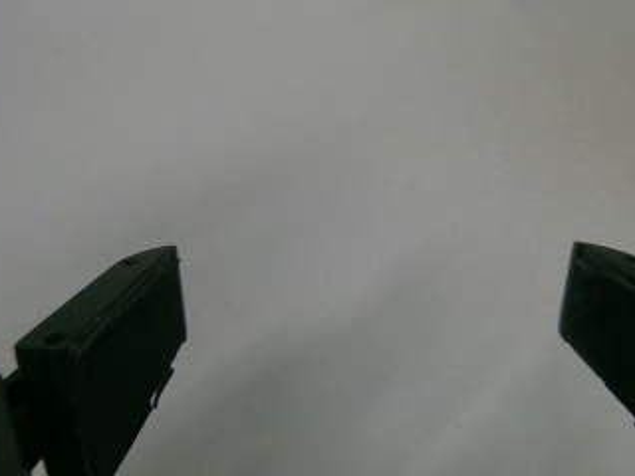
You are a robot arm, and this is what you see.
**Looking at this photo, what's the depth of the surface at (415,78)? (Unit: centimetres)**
22.4 cm

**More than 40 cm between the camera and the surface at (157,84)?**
No

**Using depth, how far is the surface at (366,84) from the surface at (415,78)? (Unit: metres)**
0.028 m

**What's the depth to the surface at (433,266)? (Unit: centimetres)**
15.8 cm

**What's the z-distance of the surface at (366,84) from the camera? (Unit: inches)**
8.6 in

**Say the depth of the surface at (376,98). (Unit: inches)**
8.4 in

